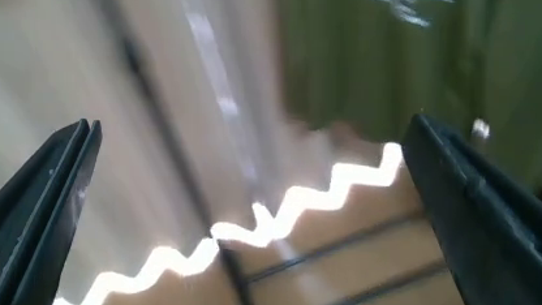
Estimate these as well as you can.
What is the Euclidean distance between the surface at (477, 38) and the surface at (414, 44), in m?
0.087
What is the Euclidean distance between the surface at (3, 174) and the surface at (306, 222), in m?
0.782
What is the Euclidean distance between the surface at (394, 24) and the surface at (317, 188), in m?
0.653
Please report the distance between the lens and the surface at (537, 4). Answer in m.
0.461
